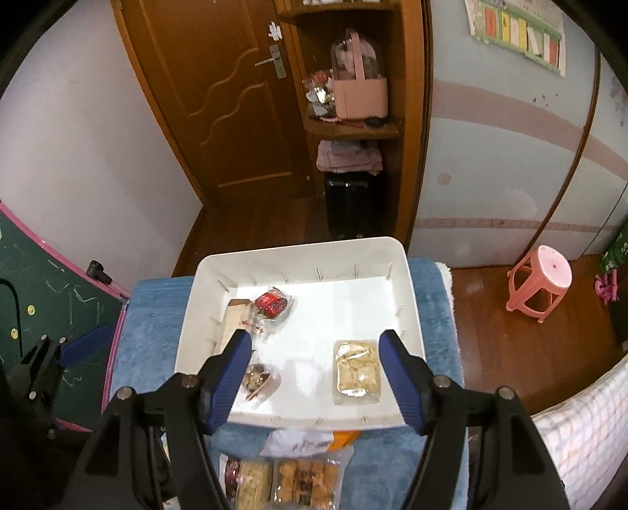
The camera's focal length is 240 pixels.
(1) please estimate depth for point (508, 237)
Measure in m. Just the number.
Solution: 0.875
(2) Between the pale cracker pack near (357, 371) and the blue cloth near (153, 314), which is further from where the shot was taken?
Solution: blue cloth
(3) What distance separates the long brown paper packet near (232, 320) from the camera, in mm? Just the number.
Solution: 377
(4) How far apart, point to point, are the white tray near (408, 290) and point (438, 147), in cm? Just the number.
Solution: 55.7
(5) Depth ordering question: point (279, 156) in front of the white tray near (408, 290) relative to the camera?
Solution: no
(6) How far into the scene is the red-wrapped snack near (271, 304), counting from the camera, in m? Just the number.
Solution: 0.360
